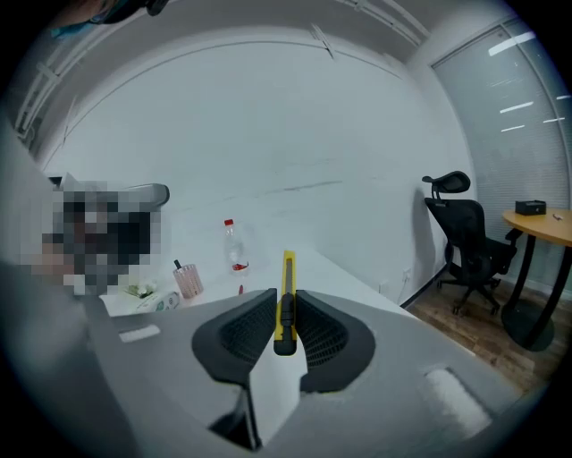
| which farther the point at (227,262) vs the point at (401,263) | The point at (401,263). |
| the point at (204,171) depth | 19.1 in. |
| the point at (218,146) depth from viewpoint | 19.1 in. |
